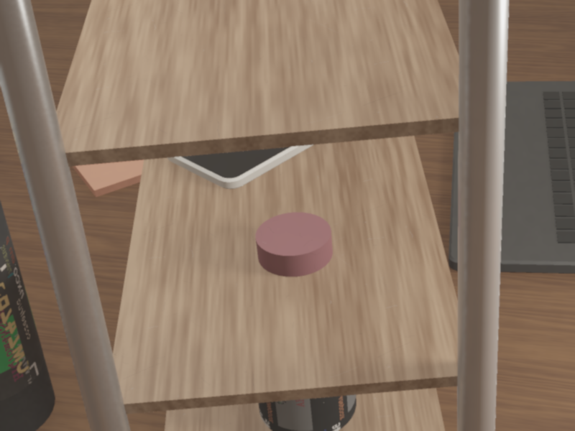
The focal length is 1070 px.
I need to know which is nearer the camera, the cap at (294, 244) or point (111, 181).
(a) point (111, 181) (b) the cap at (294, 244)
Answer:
(b) the cap at (294, 244)
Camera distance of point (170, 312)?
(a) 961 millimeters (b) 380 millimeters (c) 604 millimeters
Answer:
(c) 604 millimeters
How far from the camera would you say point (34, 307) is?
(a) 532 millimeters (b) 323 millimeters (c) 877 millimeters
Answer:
(c) 877 millimeters
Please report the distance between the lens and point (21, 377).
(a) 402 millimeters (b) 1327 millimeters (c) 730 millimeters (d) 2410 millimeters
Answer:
(c) 730 millimeters
